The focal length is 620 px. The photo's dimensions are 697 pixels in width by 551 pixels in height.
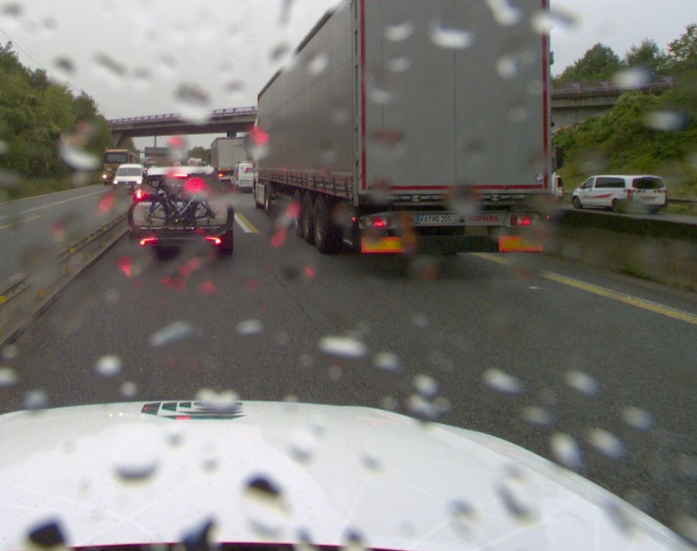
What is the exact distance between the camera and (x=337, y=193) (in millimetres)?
8282

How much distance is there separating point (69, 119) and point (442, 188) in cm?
6338

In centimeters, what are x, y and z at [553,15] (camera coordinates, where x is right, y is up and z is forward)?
(251, 332, 846)

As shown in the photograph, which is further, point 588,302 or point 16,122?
point 16,122

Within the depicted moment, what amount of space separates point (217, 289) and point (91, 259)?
8.69ft

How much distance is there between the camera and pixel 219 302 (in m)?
9.43

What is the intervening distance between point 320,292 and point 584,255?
4.83 m

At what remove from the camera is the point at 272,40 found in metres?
7.61

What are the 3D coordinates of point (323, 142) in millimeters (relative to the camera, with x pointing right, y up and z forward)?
(-373, 1701, 8127)

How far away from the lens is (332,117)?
318 inches

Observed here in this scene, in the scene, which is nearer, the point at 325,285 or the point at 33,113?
the point at 325,285

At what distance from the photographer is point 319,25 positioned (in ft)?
25.5

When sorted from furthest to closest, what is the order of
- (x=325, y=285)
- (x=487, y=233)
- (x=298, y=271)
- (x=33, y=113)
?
(x=33, y=113) → (x=487, y=233) → (x=298, y=271) → (x=325, y=285)

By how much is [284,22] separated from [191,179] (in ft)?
9.50

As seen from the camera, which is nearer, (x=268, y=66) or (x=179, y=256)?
(x=268, y=66)

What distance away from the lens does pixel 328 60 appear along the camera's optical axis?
7906 millimetres

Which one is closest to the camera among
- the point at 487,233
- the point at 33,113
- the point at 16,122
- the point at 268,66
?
the point at 268,66

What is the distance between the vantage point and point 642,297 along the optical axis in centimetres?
838

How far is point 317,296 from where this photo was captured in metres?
8.30

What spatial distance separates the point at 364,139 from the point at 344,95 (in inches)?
24.3

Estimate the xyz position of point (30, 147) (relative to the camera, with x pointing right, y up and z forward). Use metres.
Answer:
(-24.12, 9.23, 42.19)

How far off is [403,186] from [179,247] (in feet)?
11.3

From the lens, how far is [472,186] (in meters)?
8.48
